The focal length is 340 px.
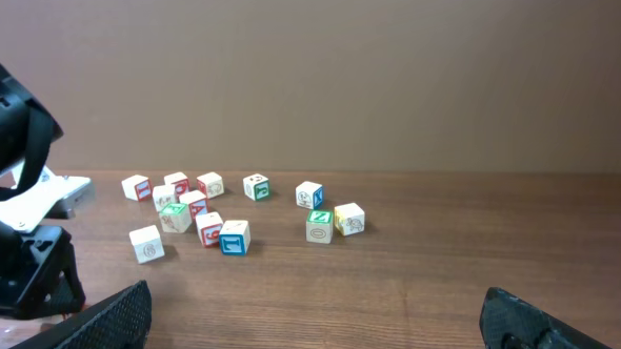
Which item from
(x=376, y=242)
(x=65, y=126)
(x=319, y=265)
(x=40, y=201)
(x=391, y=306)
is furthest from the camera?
(x=65, y=126)

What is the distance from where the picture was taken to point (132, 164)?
0.674 metres

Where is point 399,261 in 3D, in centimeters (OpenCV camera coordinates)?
(10.5, 10.3, 39.9)

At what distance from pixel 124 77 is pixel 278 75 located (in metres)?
0.272

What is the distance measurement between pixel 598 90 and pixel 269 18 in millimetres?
543

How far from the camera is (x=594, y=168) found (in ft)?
1.962

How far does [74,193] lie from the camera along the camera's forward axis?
311 millimetres

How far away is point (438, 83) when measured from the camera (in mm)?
560

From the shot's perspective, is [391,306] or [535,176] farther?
[535,176]

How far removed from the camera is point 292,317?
12.84 inches

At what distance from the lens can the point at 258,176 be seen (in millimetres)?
555

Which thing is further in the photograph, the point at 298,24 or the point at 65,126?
the point at 65,126

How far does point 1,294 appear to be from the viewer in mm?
243

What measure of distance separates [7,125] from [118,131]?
18.10 inches

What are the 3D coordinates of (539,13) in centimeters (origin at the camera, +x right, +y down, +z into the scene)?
(34.4, -24.2, 50.3)

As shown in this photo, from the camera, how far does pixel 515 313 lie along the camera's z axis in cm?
7.8

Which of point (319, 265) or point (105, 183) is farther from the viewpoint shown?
point (105, 183)

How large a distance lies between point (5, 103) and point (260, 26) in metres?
0.393

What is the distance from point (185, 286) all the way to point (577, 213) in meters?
0.536

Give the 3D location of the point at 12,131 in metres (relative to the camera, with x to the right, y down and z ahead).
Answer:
(-0.194, -0.028, 0.224)

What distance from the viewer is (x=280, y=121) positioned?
611 millimetres

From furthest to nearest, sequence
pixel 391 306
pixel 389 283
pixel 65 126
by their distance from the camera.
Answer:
1. pixel 65 126
2. pixel 389 283
3. pixel 391 306

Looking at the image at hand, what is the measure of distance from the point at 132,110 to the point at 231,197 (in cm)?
25.7
